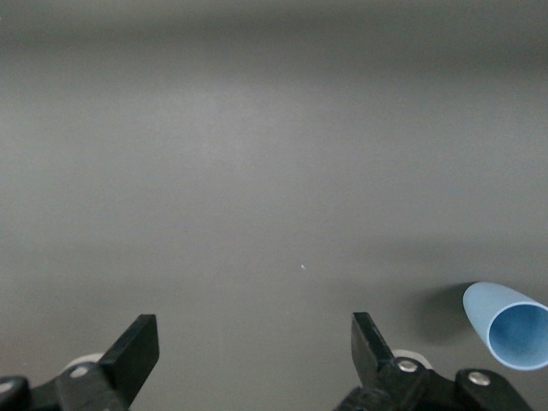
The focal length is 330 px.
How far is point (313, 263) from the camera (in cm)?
49.7
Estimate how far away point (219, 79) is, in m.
0.490
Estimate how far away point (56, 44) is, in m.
0.526
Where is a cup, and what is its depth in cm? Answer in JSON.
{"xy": [509, 320], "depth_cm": 44.1}
